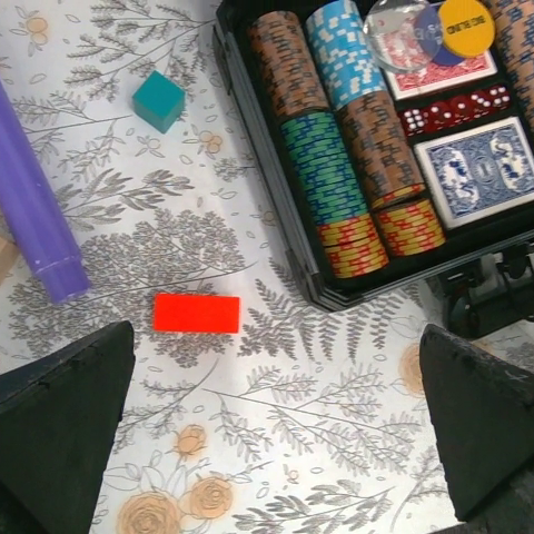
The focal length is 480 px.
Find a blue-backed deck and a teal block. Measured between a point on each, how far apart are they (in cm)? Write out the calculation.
Blue-backed deck: at (482, 168), depth ≈ 35.1 cm
Teal block: at (158, 100), depth ≈ 31.1 cm
Gap across the image ≈ 23.1 cm
Depth gap = 35.1 − 31.1 = 4.0 cm
Total distance = √(gap across the image² + depth gap²) = √(23.1² + 4.0²) = 23.4 cm
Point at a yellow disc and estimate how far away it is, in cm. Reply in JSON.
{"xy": [466, 25], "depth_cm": 35.4}
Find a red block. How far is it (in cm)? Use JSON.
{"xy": [195, 312], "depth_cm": 30.6}
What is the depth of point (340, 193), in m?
0.305
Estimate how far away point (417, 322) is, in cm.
35.5
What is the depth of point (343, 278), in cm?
30.5
